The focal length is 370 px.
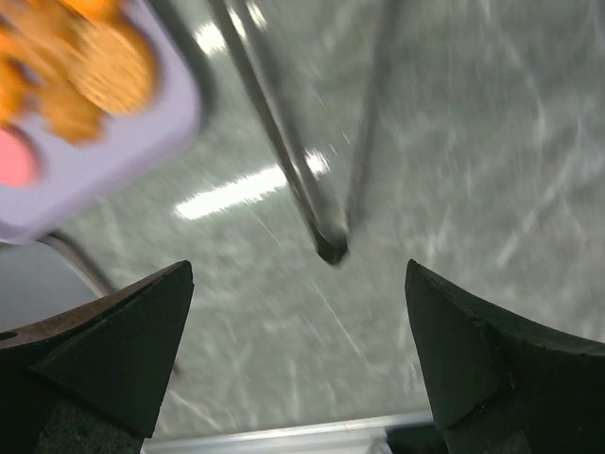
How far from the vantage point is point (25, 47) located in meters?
0.193

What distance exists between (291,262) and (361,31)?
0.502ft

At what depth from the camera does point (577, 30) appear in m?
0.172

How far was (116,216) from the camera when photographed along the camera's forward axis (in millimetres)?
267

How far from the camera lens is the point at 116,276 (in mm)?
300

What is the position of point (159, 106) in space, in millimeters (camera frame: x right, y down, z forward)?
(-87, -69, 215)

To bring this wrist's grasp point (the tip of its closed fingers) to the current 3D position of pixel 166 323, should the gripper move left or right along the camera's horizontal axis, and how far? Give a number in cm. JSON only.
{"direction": "left", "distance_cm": 4.2}

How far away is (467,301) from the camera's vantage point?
0.325 ft

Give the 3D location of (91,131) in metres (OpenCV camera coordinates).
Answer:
(-0.134, -0.057, 0.226)

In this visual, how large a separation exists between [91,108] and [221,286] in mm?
149

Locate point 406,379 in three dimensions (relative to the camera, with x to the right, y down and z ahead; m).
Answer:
(0.083, 0.132, 0.315)

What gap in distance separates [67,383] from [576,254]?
0.269m

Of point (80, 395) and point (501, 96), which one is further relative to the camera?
point (501, 96)

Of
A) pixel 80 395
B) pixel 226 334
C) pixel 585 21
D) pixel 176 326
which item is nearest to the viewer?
pixel 80 395

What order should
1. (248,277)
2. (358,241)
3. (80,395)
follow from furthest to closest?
(248,277) → (358,241) → (80,395)

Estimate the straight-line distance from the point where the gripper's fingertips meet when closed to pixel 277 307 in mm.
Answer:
151

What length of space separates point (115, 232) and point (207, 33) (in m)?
0.161

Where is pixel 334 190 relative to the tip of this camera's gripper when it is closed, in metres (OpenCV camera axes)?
(0.021, -0.040, 0.083)

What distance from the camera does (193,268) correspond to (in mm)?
283

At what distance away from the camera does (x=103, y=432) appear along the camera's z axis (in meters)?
0.088

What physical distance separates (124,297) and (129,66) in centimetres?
14.6

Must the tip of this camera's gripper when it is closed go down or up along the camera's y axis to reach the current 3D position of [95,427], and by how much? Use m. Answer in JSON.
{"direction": "down", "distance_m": 0.028}

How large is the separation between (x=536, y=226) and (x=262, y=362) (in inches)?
9.51

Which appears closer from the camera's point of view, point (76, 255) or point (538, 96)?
point (538, 96)

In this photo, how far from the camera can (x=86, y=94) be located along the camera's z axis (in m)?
0.208

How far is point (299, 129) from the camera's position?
215mm

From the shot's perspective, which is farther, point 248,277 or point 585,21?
point 248,277
